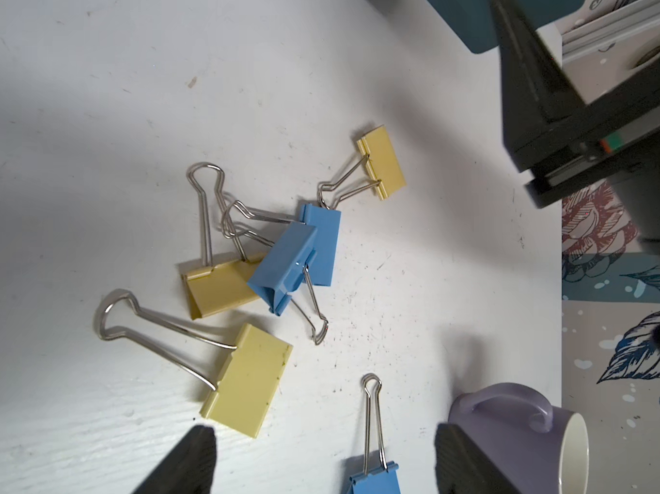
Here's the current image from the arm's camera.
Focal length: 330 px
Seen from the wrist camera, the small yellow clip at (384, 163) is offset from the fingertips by 4.8 cm right.
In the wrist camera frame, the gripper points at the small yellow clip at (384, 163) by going up.
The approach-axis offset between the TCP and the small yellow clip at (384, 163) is 20.9 cm.
